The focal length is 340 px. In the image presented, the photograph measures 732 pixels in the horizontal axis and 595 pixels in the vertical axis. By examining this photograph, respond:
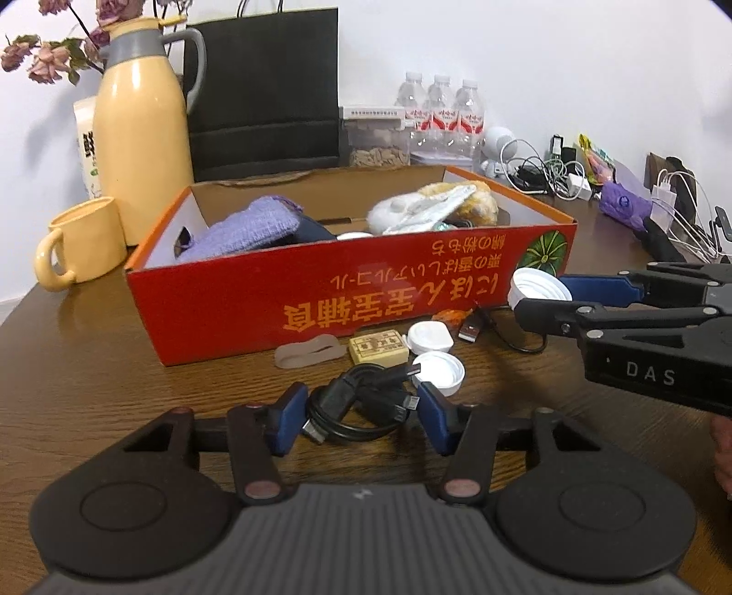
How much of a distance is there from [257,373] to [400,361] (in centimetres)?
8.6

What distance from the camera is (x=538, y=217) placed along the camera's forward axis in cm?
28.1

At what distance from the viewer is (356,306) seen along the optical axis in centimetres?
21.3

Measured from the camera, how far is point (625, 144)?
0.751 metres

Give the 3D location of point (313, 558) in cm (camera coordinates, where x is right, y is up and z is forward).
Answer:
(-0.8, -3.9, 4.1)

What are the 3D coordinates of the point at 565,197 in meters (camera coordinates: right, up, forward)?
(0.452, 0.242, 0.643)

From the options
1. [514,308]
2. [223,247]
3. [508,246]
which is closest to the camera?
[514,308]

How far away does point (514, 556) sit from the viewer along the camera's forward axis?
0.040 metres

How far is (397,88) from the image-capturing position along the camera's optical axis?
0.586 meters

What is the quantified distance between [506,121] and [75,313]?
2.835 ft

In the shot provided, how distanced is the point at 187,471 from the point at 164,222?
0.768 ft

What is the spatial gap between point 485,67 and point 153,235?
0.738 metres

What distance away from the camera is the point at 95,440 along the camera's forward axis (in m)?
0.140

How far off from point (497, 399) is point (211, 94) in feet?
1.852

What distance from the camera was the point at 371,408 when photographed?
0.159 metres

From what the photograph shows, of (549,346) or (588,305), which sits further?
(549,346)

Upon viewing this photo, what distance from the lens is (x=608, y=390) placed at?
0.586 feet

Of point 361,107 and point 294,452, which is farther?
point 361,107

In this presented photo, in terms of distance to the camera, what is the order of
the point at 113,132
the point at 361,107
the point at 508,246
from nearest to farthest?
the point at 508,246, the point at 113,132, the point at 361,107

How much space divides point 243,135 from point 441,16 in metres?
0.485

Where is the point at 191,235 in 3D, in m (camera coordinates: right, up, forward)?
(-0.167, 0.067, 0.295)

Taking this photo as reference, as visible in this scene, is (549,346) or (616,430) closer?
(616,430)

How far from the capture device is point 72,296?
0.272m
